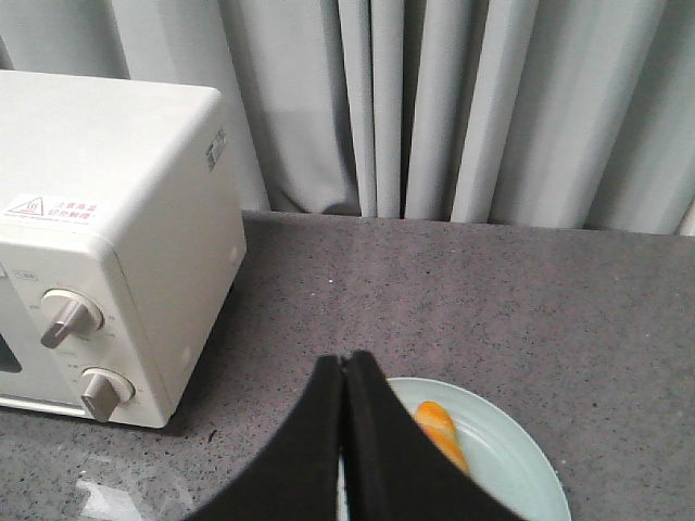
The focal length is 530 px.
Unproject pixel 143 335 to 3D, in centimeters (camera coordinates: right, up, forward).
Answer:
(-13.4, -5.6, 34.5)

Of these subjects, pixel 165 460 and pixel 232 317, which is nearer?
pixel 165 460

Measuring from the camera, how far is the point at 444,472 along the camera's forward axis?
0.231 feet

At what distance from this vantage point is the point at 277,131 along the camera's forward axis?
621mm

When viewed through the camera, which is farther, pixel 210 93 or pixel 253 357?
pixel 253 357

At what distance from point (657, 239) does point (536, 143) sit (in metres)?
0.181

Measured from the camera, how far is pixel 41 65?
571mm

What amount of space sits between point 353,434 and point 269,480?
0.020m

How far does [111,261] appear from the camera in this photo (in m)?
0.298

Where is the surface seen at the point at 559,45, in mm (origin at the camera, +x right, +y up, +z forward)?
(202, 198, 520)

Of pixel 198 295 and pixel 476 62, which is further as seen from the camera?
pixel 476 62

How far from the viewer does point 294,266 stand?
0.577m

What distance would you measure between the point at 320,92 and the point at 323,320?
244mm

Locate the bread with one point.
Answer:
[441,432]

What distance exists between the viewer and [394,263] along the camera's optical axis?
58.2 cm

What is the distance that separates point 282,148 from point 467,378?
34.2 centimetres

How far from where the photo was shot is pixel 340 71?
0.552m

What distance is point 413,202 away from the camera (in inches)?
25.19
